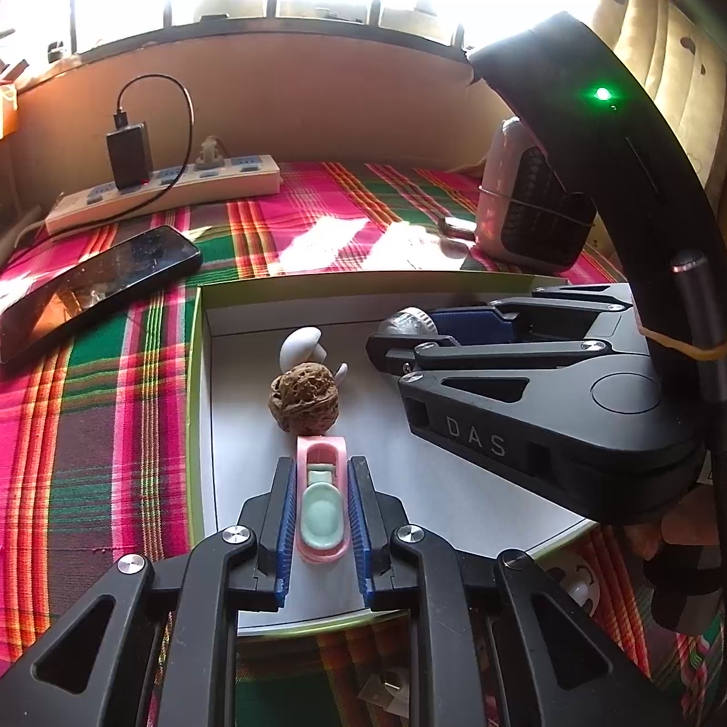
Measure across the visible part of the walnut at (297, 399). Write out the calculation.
True span ≈ 2.7 cm
Opposite edges: (269, 399), (338, 399)
Span in pixels = 338 − 269 = 69 px
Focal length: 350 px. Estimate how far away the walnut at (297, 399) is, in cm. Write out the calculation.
Distance from the camera = focal length × true span ÷ span in pixels = 350 × 2.7 ÷ 69 = 13.7 cm
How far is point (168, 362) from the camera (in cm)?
16.9
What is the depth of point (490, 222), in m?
0.24
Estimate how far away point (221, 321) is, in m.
0.17
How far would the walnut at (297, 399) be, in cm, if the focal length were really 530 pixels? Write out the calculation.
Distance from the camera = focal length × true span ÷ span in pixels = 530 × 2.7 ÷ 69 = 20.7 cm
